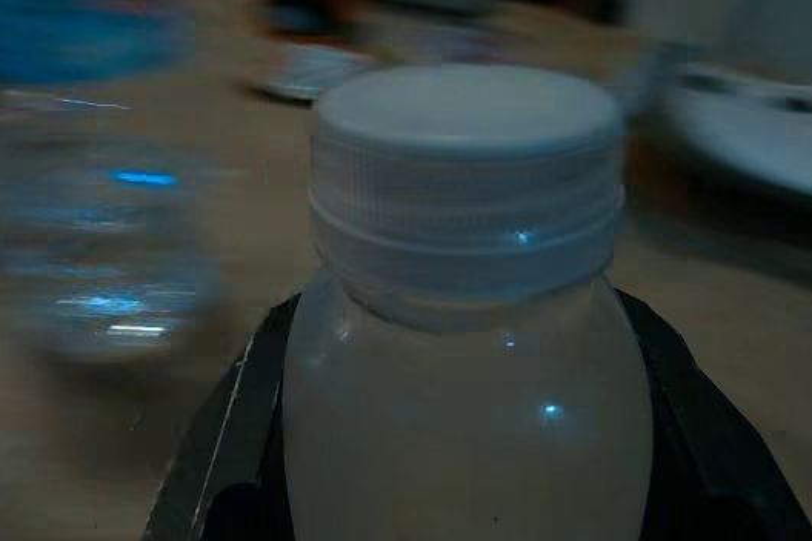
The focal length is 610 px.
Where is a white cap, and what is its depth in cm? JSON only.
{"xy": [469, 179], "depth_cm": 5.6}
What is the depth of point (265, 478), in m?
0.063
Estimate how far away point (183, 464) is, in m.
0.065
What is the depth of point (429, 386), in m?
0.066
